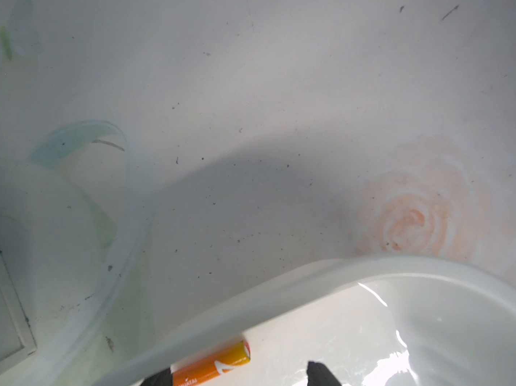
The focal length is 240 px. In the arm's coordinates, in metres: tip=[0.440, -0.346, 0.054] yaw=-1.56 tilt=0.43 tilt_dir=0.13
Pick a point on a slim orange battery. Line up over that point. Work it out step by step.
Slim orange battery: pixel (220, 362)
Spot straight below the gripper: (242, 326)
Offset right in the picture ≈ -0.011 m
Offset up in the picture ≈ -0.017 m
Picture right, in the arm's axes = (cos(yaw), sin(yaw)) = (cos(-1.56), sin(-1.56)) = (0.011, -1.000)
Picture up, in the arm's axes = (-sin(yaw), cos(yaw)) = (1.000, 0.011)
Move = offset right * picture right + offset up * picture up = -0.011 * (0.011, -1.000) + (-0.017) * (1.000, 0.011) = (-0.017, 0.011) m
Target = tip + move = (0.440, -0.346) + (-0.017, 0.011) = (0.423, -0.335) m
Distance to move = sqrt((-0.017)^2 + 0.011^2) = 0.02025 m
Lined up to begin with (within 0.02 m)? 0.02025 >= 0.02, so no
